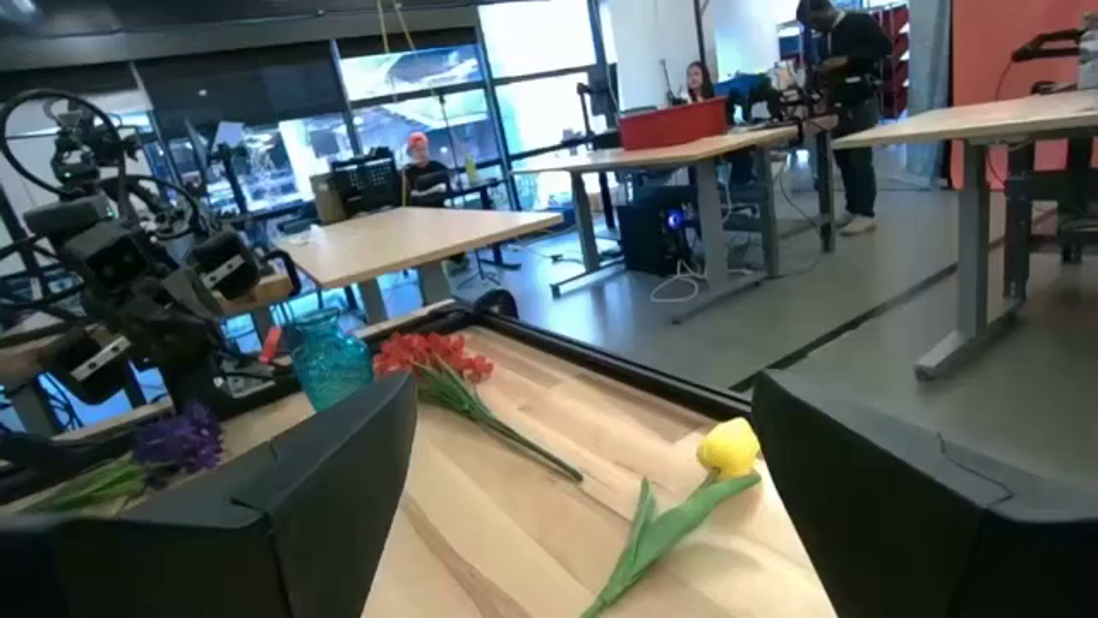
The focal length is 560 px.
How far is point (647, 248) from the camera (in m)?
3.840
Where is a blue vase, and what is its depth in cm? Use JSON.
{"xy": [333, 368], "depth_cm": 53.3}
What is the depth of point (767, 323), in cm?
270.4
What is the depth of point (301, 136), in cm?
475.2
